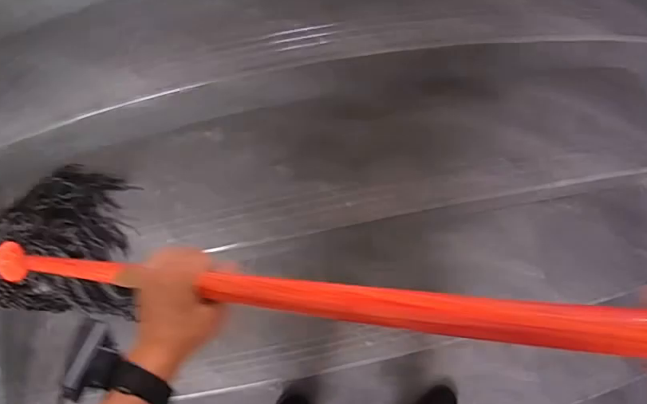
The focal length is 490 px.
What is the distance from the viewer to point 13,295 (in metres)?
0.826

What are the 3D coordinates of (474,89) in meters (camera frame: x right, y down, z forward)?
(0.294, -0.229, 0.921)

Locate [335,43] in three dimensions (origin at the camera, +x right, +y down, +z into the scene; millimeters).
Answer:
(21, -299, 886)

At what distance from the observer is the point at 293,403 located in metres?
1.095

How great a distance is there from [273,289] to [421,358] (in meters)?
0.818

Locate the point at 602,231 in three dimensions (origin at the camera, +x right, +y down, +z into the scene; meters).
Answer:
(0.689, 0.056, 1.072)

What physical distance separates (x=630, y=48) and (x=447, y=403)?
94.0 cm

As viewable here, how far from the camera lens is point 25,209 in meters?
0.870

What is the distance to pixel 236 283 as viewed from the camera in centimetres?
37.1

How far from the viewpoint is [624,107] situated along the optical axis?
95.7 centimetres

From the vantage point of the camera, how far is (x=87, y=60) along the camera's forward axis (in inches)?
33.53

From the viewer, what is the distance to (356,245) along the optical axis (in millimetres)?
955

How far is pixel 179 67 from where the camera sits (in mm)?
878

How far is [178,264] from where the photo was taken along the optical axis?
421 millimetres
